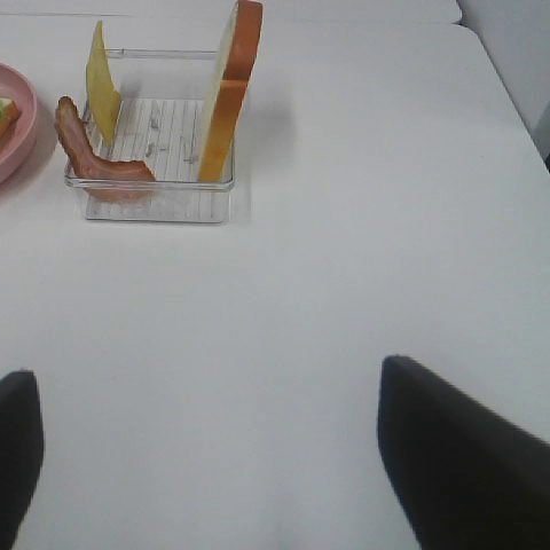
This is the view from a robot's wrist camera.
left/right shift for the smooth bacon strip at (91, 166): left by 8 centimeters
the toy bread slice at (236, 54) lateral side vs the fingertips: right
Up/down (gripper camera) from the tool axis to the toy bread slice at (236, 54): up
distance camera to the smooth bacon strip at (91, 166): 45 centimeters
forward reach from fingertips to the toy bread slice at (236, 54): 33 centimeters
